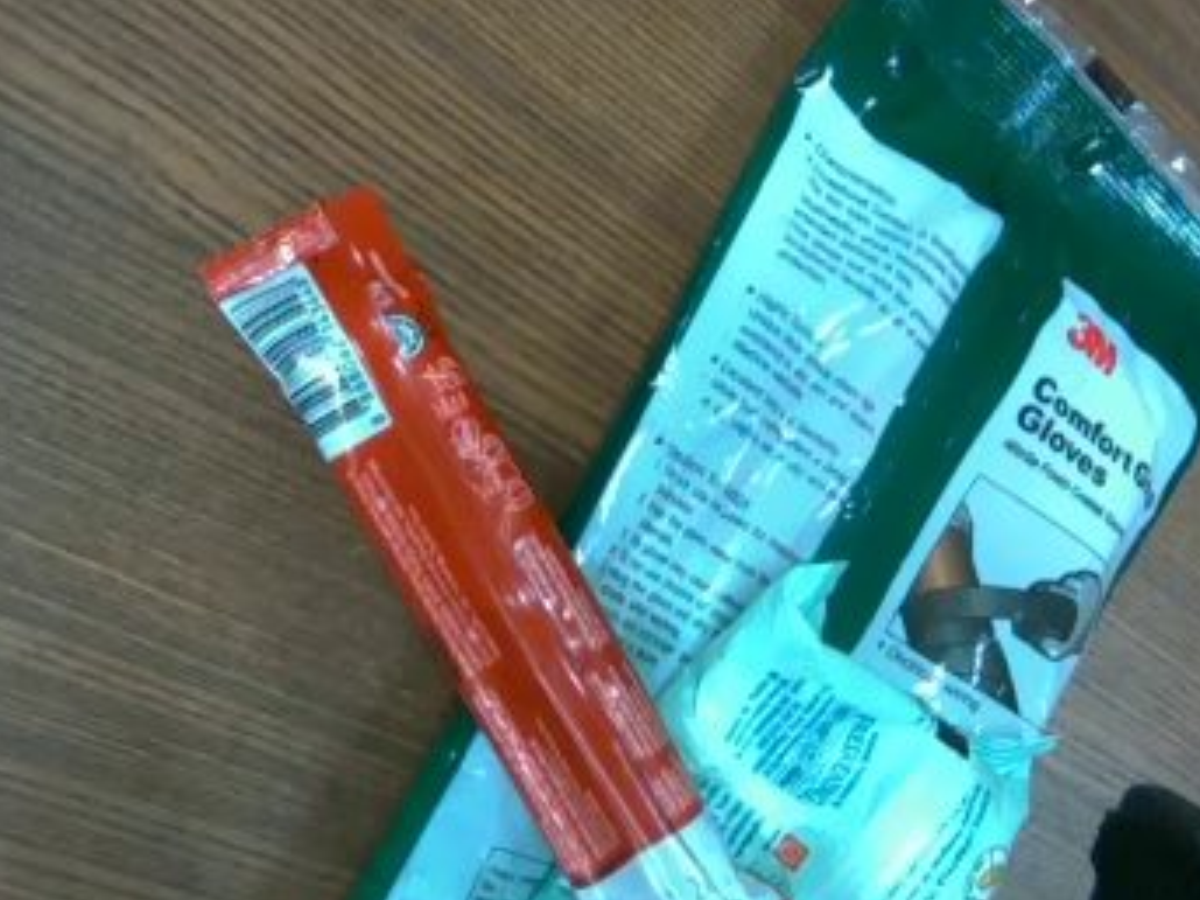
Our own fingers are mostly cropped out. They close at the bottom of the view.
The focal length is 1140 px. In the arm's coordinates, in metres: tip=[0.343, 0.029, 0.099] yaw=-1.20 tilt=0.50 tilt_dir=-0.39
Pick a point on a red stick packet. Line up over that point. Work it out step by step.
Red stick packet: at (323, 295)
Spot straight below the gripper: (284, 583)
Offset right in the image ≈ 0.007 m
Offset up in the image ≈ 0.050 m
Image right, in the arm's axes = (cos(yaw), sin(yaw)) = (cos(-1.20), sin(-1.20)) = (0.362, -0.932)
Image up, in the arm's axes = (-sin(yaw), cos(yaw)) = (0.932, 0.362)
Move = offset right × image right + offset up × image up = 0.007 × (0.362, -0.932) + 0.050 × (0.932, 0.362) = (0.049, 0.012) m
New position = tip + move = (0.343, 0.029) + (0.049, 0.012) = (0.392, 0.041) m
Length of the move = √(0.049² + 0.012²) = 0.050 m
Lined up before the move (within 0.02 m)? 0.050 ≥ 0.02, so no
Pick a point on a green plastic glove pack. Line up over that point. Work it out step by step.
Green plastic glove pack: at (890, 467)
Spot straight below the gripper: (284, 583)
Offset right in the image ≈ 0.120 m
Offset up in the image ≈ 0.019 m
Image right, in the arm's axes = (cos(yaw), sin(yaw)) = (cos(-1.20), sin(-1.20)) = (0.362, -0.932)
Image up, in the arm's axes = (-sin(yaw), cos(yaw)) = (0.932, 0.362)
Move = offset right × image right + offset up × image up = 0.120 × (0.362, -0.932) + 0.019 × (0.932, 0.362) = (0.061, -0.105) m
New position = tip + move = (0.343, 0.029) + (0.061, -0.105) = (0.404, -0.076) m
Length of the move = √(0.061² + (-0.105)²) = 0.121 m
Lined up before the move (within 0.02 m)? 0.121 ≥ 0.02, so no
